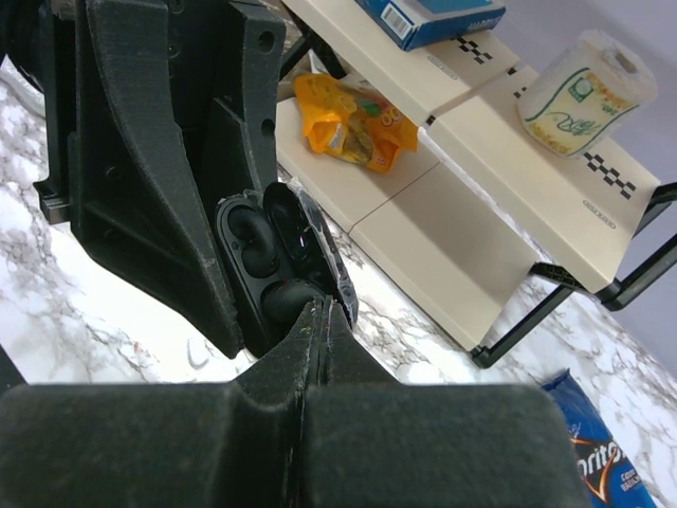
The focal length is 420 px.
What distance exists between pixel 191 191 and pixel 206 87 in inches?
1.90

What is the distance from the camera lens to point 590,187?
46.3 centimetres

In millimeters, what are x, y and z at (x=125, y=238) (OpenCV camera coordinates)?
(-85, -7, 162)

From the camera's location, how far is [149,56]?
0.124 metres

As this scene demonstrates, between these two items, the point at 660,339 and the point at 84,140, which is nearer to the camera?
the point at 84,140

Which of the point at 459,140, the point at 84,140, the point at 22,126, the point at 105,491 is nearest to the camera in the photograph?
the point at 105,491

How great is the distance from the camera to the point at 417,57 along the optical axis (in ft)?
1.510

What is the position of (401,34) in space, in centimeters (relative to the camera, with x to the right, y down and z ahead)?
(6.5, -24.1, 44.8)

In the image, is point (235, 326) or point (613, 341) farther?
point (613, 341)

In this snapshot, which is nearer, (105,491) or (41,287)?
(105,491)

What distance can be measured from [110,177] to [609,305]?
1.395 ft

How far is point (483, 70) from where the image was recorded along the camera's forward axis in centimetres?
50.5

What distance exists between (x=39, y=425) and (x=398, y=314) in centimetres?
54.4

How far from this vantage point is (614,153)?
521 mm

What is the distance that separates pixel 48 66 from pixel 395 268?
47.3cm

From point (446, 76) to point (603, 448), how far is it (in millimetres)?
501

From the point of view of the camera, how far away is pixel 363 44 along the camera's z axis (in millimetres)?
433

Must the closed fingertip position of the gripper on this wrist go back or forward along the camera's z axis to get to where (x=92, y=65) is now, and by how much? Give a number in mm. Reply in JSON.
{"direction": "back", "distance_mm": 29}

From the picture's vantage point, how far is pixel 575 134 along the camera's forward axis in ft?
1.462

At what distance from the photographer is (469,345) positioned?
1.797ft

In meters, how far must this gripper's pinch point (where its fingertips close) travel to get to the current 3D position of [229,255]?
0.039

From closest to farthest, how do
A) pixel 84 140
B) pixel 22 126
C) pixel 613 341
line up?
1. pixel 84 140
2. pixel 22 126
3. pixel 613 341

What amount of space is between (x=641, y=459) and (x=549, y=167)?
0.457 meters

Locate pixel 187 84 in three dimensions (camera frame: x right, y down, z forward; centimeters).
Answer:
(-5.8, -6.5, 15.6)

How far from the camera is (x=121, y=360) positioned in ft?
1.374

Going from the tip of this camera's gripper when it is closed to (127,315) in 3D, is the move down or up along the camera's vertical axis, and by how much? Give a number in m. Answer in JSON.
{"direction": "down", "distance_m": 0.044}

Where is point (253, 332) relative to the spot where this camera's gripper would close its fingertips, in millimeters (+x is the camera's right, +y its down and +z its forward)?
(-26, 8, 3)
